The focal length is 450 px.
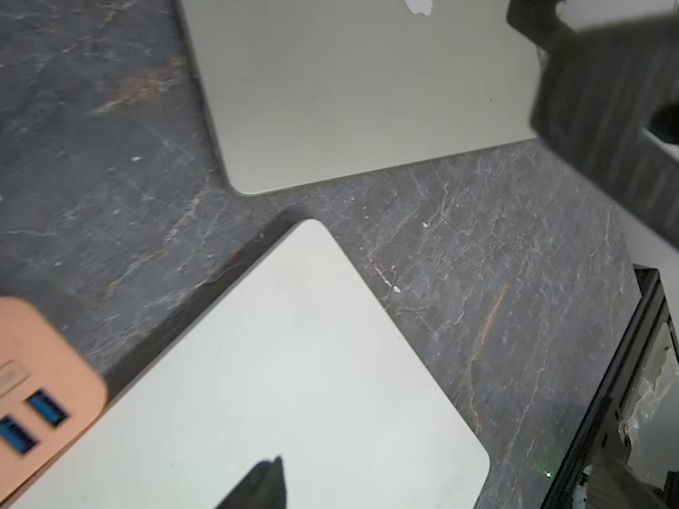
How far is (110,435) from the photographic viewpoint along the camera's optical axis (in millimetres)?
192

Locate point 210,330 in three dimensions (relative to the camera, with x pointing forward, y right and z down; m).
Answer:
(0.213, -0.053, 0.030)

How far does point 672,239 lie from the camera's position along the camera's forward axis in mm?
59

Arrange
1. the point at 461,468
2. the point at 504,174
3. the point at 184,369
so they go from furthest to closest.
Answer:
1. the point at 504,174
2. the point at 461,468
3. the point at 184,369

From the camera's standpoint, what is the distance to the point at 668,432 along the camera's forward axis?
0.513 m

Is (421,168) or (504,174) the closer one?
(421,168)

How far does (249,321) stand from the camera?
0.728ft

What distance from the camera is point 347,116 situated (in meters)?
0.255

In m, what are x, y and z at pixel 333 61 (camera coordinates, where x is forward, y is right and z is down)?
(0.252, -0.002, -0.102)

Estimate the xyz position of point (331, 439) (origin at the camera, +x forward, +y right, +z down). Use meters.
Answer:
(0.242, -0.001, 0.089)

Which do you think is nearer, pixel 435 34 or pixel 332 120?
pixel 332 120

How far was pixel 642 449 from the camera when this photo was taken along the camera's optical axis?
466 millimetres

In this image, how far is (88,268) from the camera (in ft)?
0.663

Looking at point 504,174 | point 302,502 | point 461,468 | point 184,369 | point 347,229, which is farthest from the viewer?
point 504,174

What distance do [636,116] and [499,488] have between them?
0.345 meters

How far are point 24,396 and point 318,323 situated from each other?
115mm

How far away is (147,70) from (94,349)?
0.368 ft

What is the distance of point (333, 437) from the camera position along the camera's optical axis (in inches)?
9.57

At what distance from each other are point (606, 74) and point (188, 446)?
0.670 feet

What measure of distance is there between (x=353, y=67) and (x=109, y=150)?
0.425 ft

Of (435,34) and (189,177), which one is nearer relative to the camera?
(189,177)

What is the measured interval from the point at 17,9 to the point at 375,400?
22.6cm

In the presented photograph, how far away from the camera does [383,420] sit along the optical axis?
26.1 cm
